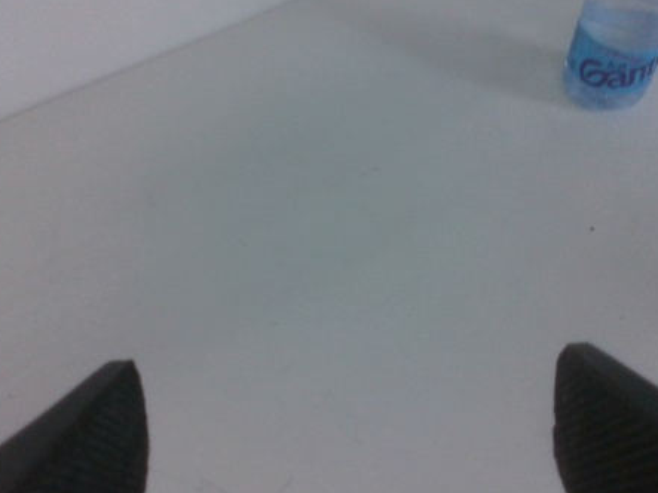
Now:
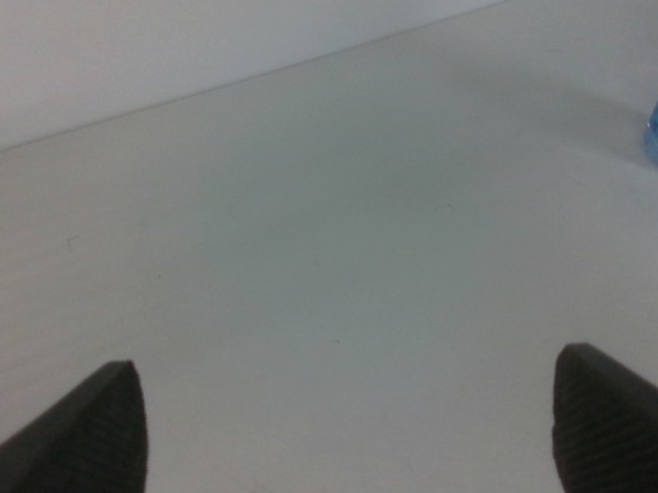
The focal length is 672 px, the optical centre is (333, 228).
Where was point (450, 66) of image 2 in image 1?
[364, 23]
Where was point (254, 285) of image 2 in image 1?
[182, 276]
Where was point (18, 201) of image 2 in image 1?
out of view
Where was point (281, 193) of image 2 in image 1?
[201, 176]
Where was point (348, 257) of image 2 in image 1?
[277, 234]
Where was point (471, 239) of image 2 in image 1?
[401, 200]
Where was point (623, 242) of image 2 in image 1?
[551, 185]
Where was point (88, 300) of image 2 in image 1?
[4, 314]
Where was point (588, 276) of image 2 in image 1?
[521, 224]
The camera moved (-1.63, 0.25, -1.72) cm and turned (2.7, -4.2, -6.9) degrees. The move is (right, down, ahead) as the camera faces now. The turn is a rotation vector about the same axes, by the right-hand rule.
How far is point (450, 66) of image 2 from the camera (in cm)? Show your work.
Match in image 1: (364, 23)
Lens distortion: small
Without the rotation = (364, 23) rotated by (-2.7, 4.2, 6.9) degrees = (435, 64)
Disparity in x = 435 - 450 = -15 px
Pixels from centre = 435 - 333 = 102 px
Depth = (focal length * move right - pixels from centre * move ahead) / disparity = (672 * (-1.63) - 102 * (-1.72)) / (-15) = (-1095.36 - (-175.44)) / (-15) = -919.92 / (-15) = 61.3 cm
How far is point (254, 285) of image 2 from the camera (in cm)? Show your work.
Match in image 1: (182, 276)
Lens distortion: small
Without the rotation = (182, 276) rotated by (-2.7, 4.2, 6.9) degrees = (226, 292)
Disparity in x = 226 - 254 = -28 px
Pixels from centre = 226 - 333 = -107 px
Depth = (focal length * move right - pixels from centre * move ahead) / disparity = (672 * (-1.63) - (-107) * (-1.72)) / (-28) = (-1095.36 - 184.04) / (-28) = -1279.4 / (-28) = 45.7 cm
